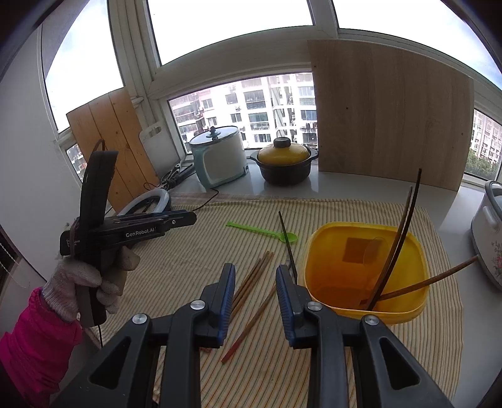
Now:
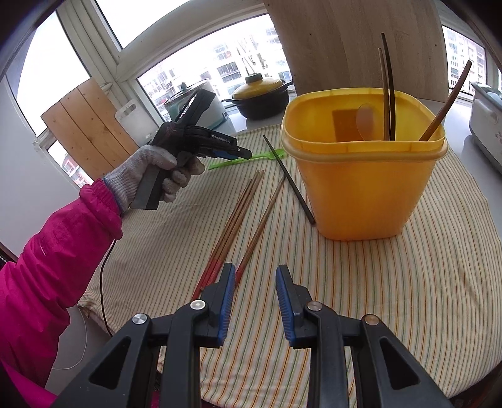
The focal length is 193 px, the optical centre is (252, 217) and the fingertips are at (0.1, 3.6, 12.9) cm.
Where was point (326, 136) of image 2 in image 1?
[335, 254]
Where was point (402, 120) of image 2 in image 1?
[403, 257]
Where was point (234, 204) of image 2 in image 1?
[241, 279]
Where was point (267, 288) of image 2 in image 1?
[256, 362]
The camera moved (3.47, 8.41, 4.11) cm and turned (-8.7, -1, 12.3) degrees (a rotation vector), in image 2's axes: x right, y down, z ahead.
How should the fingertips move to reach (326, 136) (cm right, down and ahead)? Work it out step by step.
Same point in image 1: (335, 254)
Lens distortion: too large to triangulate
Depth by eye ≈ 20.2 cm
Right of the camera ≈ 8.8 cm
Down from the camera ≈ -9.7 cm
From the fingertips = (right, down, depth) - fingertips = (8.8, -9.7, 20.2) - (0.1, 3.6, 12.9) = (8.7, -13.3, 7.3) cm
Between the fingers? no
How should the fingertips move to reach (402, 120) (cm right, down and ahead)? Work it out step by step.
Same point in image 1: (403, 257)
Lens distortion: too large to triangulate
Depth by eye ≈ 14.1 cm
Right of the camera ≈ 16.3 cm
Down from the camera ≈ -10.5 cm
From the fingertips = (right, down, depth) - fingertips = (16.3, -10.5, 14.1) - (0.1, 3.6, 12.9) = (16.2, -14.1, 1.2) cm
Between the fingers? no
